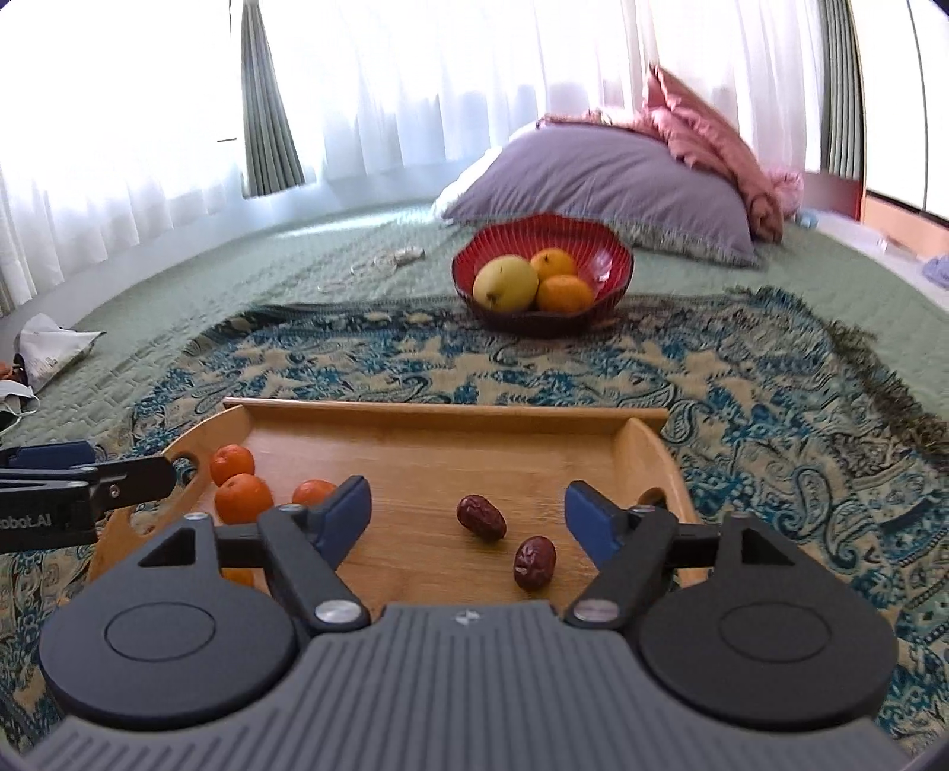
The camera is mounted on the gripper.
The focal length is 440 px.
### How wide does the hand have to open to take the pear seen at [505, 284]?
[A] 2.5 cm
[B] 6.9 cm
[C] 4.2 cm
[B]

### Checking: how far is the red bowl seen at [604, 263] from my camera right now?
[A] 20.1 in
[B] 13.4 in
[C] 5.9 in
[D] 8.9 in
[A]

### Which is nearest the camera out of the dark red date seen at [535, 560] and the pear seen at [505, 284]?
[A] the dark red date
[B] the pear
[A]

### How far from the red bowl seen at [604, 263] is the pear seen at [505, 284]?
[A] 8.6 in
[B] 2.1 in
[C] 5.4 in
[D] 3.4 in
[C]

